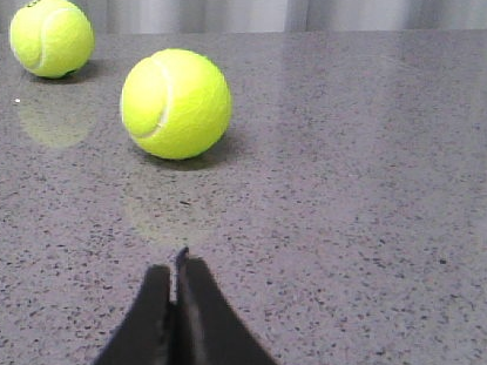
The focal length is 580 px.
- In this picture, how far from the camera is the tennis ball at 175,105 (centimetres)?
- 32.3 centimetres
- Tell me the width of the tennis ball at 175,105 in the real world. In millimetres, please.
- 67 millimetres
